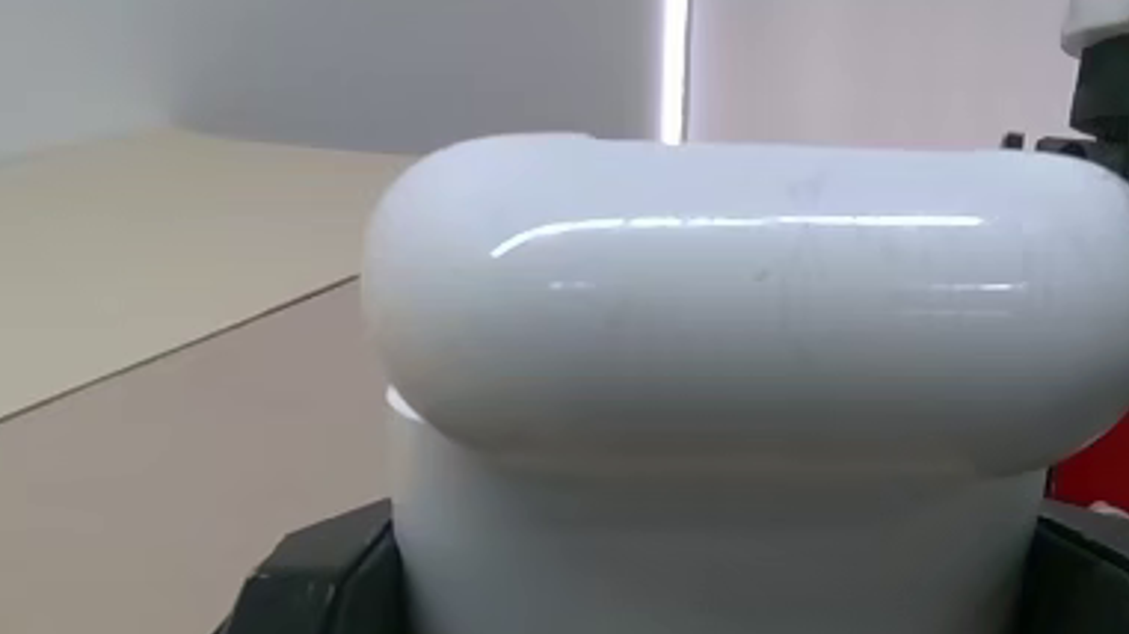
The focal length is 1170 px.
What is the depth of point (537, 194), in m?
0.071
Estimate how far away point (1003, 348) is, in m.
0.069
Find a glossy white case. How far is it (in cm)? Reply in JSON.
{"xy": [736, 404], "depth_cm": 7.1}
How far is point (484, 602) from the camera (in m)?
0.087
